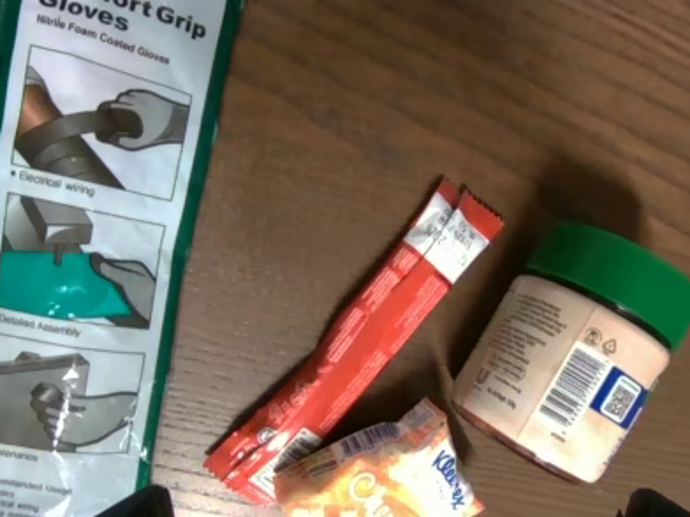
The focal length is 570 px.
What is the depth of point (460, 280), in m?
0.25
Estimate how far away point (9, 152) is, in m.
0.18
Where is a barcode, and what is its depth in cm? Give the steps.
Pixel: (562, 407)
Endpoints: (554, 421), (593, 356)
Apparent size = sqrt((593 - 554)^2 + (421 - 356)^2) = 76 px
True size ≈ 2.6 cm
Depth = focal length * true size / apparent size = 570 * 2.6 / 76 = 19.5 cm
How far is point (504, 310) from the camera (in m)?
0.23
